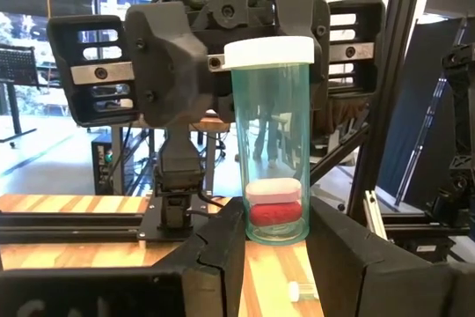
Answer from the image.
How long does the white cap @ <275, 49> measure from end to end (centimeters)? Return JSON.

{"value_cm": 2.6}

